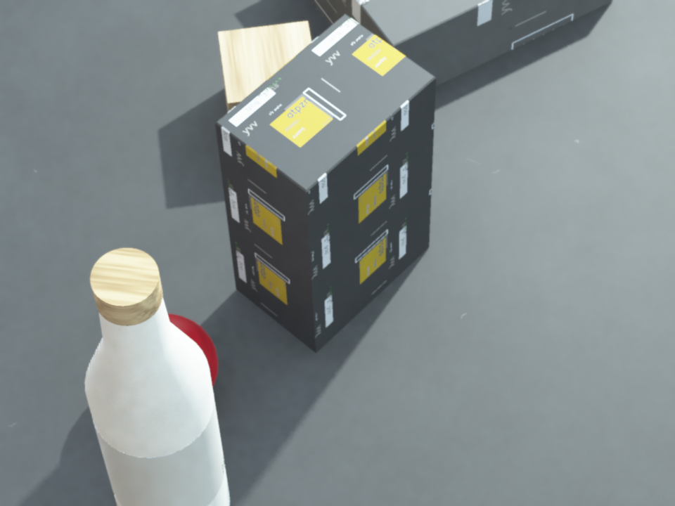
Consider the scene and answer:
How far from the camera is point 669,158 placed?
1112mm

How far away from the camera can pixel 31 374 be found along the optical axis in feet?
3.409

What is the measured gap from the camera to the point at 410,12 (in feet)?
3.610

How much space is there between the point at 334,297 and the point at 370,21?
7.38 inches

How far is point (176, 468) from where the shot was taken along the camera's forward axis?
35.28 inches

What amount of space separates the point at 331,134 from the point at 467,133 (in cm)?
21.7

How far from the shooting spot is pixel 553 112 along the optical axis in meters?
1.133

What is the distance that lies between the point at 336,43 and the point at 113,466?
0.812 feet

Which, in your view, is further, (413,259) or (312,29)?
(312,29)

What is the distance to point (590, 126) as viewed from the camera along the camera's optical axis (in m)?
1.127

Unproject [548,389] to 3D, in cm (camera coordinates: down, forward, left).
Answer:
(7.7, 102.7, -11.9)

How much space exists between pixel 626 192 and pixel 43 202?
0.351m

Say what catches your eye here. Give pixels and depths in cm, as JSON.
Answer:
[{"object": "bottle", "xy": [151, 393], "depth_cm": 84.7}]

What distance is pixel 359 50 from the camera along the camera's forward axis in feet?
3.132

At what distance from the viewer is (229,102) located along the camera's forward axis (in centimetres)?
107.4

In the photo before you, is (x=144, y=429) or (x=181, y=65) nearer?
(x=144, y=429)

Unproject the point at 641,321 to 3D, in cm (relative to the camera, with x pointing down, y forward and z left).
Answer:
(3.9, 105.0, -17.4)
